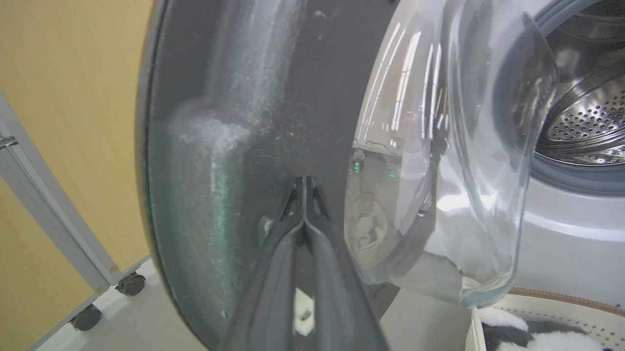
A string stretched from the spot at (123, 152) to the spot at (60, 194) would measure 5.5 inches.
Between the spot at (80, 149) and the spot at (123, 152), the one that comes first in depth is the spot at (80, 149).
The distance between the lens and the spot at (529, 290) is 16.2 inches.
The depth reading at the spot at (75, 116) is 17.1 inches.
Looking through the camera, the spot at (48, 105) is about 15.6 inches away.
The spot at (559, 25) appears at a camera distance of 12.1 inches.
